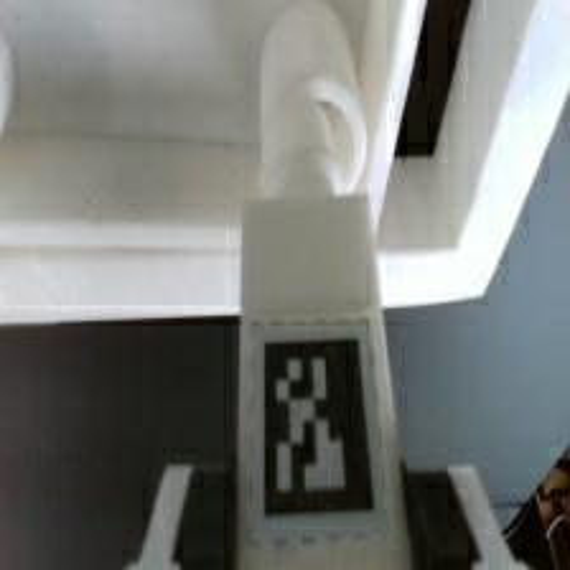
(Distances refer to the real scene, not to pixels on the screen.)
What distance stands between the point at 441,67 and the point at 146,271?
0.118m

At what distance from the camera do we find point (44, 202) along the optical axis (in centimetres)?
13.7

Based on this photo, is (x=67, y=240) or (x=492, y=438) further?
(x=492, y=438)

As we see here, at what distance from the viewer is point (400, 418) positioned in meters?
0.273

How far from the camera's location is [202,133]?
0.500ft

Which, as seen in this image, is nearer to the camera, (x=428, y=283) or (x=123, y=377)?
(x=428, y=283)

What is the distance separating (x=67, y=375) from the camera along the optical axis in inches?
8.76

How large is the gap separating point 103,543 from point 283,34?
1.002 feet

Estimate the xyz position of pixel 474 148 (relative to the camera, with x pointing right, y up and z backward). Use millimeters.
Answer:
(65, 26, -141)

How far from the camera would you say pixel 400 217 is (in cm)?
15.8

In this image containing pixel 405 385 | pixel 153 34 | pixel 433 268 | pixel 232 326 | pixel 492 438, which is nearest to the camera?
pixel 153 34

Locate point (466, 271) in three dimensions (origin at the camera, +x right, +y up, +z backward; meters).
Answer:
(0.071, 0.002, -0.160)

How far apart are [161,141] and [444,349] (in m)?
0.174

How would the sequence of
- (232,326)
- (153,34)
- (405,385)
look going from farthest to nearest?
(405,385) > (232,326) > (153,34)

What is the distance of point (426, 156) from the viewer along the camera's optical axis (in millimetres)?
171

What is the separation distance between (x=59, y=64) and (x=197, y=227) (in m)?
0.055

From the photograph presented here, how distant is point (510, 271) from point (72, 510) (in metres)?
0.307

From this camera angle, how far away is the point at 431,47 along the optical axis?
0.485 ft

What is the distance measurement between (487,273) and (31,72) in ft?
0.569

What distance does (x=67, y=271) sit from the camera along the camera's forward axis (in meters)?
0.143

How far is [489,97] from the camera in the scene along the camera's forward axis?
0.431 ft

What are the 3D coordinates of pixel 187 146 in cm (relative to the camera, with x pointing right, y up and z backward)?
(-3.9, 2.9, -15.2)

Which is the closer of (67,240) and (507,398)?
(67,240)
